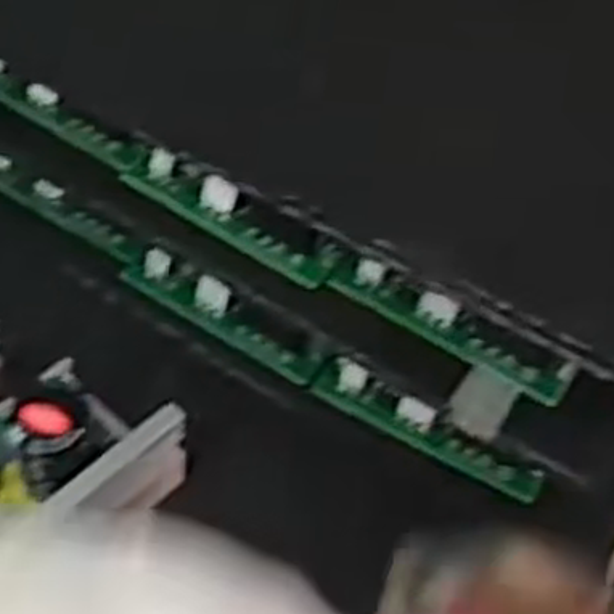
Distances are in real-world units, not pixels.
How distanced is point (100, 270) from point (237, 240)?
0.09 m

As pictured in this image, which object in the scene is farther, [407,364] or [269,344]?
[269,344]

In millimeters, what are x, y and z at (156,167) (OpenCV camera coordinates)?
(-69, -64, 523)

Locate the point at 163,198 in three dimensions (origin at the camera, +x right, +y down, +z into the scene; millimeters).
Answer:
(-66, -49, 517)

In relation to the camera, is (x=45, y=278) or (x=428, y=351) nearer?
(x=428, y=351)

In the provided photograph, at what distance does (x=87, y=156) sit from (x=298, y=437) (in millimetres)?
166

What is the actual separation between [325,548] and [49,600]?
0.30m

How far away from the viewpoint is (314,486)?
1.716 ft

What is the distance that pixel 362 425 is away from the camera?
51.8 cm

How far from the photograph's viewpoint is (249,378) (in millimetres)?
532

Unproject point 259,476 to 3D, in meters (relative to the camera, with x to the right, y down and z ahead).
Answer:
(-0.022, 0.076, 0.529)

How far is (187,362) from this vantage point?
0.54 metres

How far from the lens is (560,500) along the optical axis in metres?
0.50

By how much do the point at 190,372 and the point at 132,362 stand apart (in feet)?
0.09

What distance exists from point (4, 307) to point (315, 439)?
16.4 cm

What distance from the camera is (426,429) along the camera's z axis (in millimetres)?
516

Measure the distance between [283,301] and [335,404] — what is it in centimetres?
5.5

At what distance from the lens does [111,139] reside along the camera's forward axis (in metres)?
0.54

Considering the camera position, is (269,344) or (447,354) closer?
(447,354)

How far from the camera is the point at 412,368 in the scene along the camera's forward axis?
483 mm

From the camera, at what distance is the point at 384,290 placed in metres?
0.49
